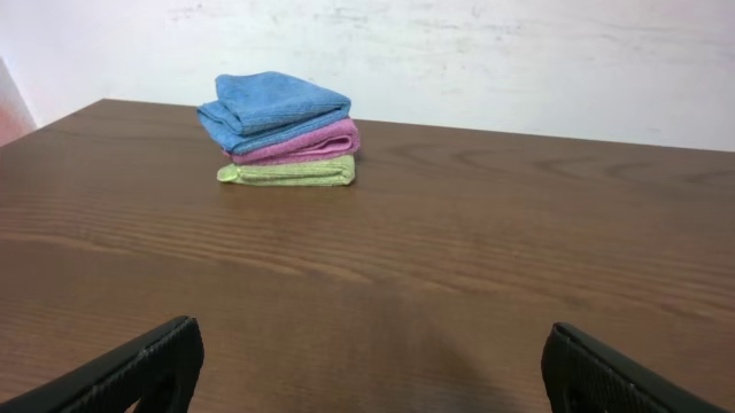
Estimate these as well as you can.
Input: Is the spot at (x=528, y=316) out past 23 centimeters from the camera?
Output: Yes.
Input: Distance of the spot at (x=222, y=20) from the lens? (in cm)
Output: About 59.2 centimeters.
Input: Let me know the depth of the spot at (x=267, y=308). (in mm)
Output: 293 millimeters, roughly.
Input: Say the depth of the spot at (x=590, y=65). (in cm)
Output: Its depth is about 55.4 centimeters.
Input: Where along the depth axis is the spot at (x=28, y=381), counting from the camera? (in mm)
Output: The depth is 237 millimeters.
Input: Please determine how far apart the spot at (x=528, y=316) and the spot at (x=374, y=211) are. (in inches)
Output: roughly 7.2 inches
